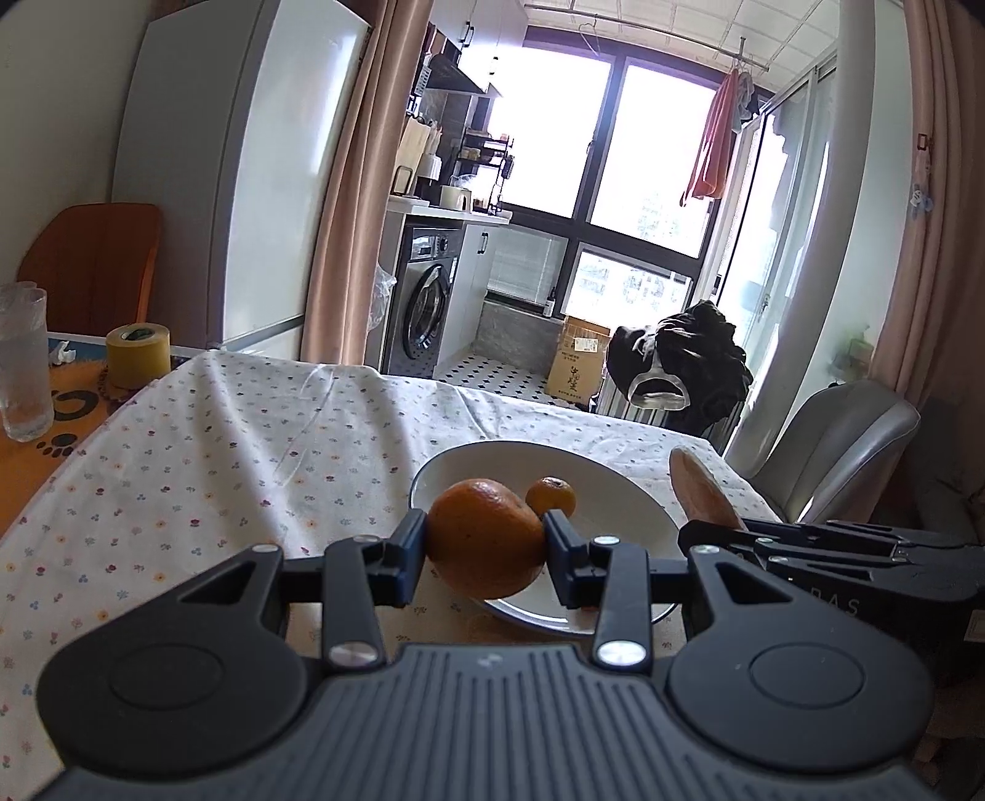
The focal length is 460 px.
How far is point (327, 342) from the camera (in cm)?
126.1
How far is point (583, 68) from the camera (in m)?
2.275
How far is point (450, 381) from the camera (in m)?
2.451
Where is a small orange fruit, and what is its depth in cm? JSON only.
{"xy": [487, 546], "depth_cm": 12.2}
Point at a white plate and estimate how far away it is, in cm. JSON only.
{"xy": [614, 504], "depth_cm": 37.2}
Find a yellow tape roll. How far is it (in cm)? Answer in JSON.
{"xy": [138, 352], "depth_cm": 37.5}
